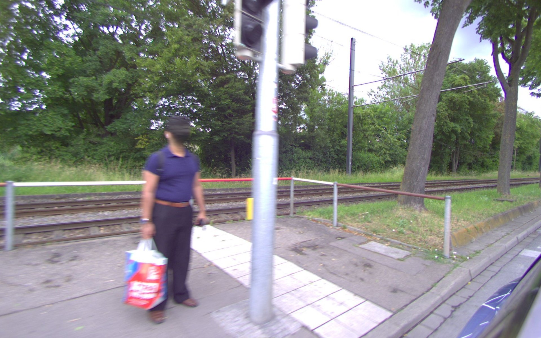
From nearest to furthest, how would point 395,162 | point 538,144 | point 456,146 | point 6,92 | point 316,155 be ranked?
point 6,92 → point 316,155 → point 395,162 → point 456,146 → point 538,144

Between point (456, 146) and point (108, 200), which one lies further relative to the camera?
point (456, 146)

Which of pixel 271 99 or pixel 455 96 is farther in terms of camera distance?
pixel 455 96

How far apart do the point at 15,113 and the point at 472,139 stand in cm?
4897

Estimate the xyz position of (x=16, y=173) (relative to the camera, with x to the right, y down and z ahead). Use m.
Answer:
(-9.23, 0.29, 10.31)

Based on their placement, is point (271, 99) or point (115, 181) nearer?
point (271, 99)

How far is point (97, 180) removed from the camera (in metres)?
11.6

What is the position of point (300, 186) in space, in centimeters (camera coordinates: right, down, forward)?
(196, 118, 1625)

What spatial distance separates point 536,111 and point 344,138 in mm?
47410

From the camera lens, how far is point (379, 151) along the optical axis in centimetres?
2917

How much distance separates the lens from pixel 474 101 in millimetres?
34169

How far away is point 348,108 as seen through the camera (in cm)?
2458

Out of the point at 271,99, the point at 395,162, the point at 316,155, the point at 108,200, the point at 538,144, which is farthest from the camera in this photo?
the point at 538,144

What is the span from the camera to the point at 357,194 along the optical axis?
45.3 ft

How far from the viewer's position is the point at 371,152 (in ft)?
109

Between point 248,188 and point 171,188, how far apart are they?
11.7 m

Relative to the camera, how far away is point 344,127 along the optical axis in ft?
82.9

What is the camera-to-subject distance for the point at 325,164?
23992 millimetres

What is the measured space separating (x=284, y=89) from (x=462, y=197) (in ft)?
31.1

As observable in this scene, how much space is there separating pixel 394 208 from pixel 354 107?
23.0 meters

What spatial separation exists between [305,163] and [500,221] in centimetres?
1667

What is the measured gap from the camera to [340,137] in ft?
87.6

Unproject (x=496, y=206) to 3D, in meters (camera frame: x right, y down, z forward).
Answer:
(6.58, 1.12, 8.01)
